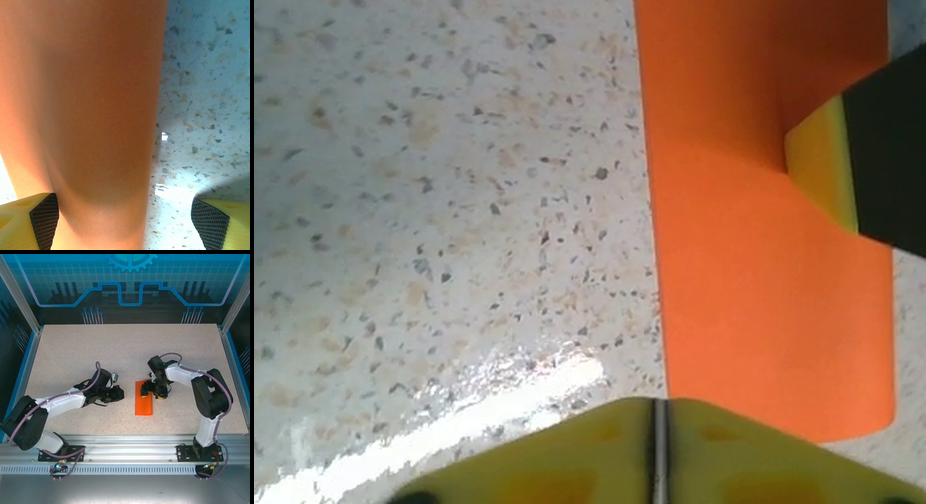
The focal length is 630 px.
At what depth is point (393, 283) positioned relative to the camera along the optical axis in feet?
0.461

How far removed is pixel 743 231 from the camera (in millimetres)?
192

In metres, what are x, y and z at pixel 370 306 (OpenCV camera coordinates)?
(-0.046, 0.011, 0.139)

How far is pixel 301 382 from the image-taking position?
5.27 inches

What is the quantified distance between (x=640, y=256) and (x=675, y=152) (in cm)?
3.1

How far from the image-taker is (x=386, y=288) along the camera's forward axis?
5.51 inches

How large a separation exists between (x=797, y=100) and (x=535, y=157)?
0.092m

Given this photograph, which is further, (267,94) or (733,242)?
(733,242)

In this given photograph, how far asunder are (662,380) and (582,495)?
0.118 metres

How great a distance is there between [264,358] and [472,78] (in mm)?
71

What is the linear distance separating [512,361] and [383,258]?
0.136ft

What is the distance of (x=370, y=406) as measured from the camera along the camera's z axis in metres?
0.142

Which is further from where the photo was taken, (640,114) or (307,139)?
(640,114)

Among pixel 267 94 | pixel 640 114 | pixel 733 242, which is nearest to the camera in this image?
pixel 267 94

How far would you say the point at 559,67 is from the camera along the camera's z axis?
15.3 centimetres

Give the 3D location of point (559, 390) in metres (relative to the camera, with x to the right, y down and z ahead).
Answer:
(-0.007, 0.036, 0.168)

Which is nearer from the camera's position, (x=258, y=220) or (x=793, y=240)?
(x=258, y=220)

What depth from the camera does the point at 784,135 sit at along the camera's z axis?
0.630 ft

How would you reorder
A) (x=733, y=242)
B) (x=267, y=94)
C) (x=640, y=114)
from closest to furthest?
(x=267, y=94), (x=640, y=114), (x=733, y=242)

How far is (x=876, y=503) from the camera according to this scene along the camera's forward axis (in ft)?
0.201

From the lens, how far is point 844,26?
19.8 centimetres

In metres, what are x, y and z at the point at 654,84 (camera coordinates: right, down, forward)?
(0.018, -0.046, 0.169)
